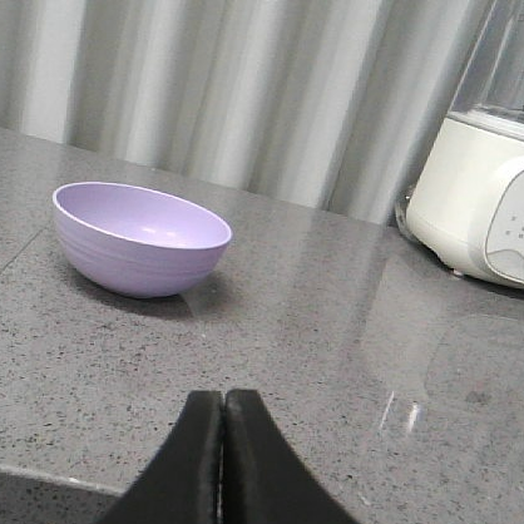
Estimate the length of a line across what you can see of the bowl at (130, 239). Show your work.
Physical span ≈ 11.7 cm
Edges: (54, 221), (216, 261)
Apparent span = √((216 − 54)² + (261 − 221)²) = 167 px
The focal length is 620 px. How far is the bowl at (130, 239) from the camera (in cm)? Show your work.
Depth = focal length × physical span / apparent span = 620 × 11.7 / 167 = 43.4 cm
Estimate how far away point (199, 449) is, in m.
0.093
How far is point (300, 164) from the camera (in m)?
0.910
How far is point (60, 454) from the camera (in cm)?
29.6
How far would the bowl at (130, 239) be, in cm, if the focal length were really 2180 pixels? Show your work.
Depth = focal length × physical span / apparent span = 2180 × 11.7 / 167 = 152.7 cm
